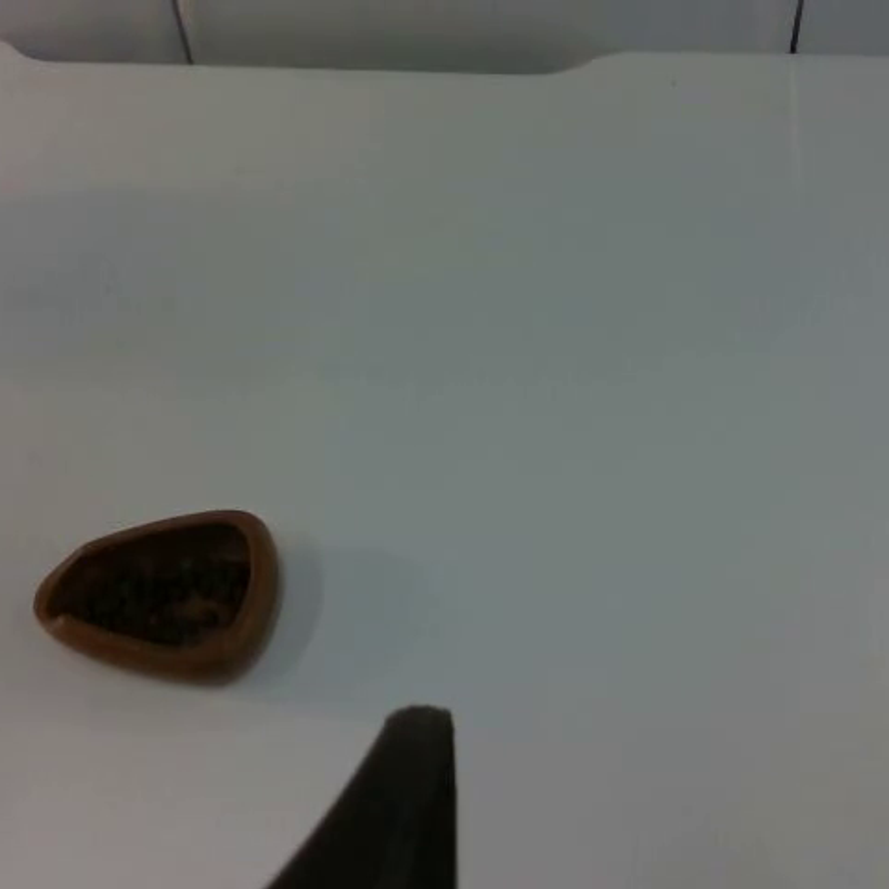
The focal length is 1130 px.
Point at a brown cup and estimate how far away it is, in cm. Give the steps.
Pixel: (225, 537)
Endpoints: (36, 595), (275, 595)
Size in pixels = 275 - 36 = 239 px
Real size ≈ 9.7 cm
Depth = focal length · real size / size in pixels = 1130 · 9.7 / 239 = 45.9 cm
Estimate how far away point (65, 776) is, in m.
0.420
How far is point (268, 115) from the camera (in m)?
0.703
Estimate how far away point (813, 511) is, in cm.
48.5
